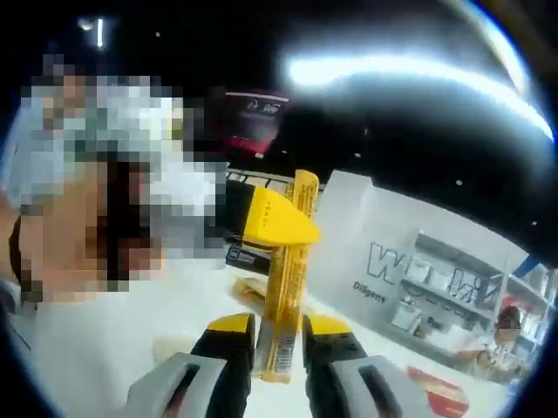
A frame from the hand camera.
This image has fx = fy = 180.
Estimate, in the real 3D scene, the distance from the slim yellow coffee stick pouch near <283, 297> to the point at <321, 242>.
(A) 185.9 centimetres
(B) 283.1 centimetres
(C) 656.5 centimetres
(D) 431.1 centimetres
(B) 283.1 centimetres
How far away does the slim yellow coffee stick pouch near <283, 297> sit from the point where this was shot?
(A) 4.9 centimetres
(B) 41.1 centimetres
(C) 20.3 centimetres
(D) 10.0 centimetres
(D) 10.0 centimetres
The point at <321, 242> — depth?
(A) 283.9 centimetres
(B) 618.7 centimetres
(A) 283.9 centimetres
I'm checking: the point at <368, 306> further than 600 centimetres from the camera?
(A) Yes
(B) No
(B) No
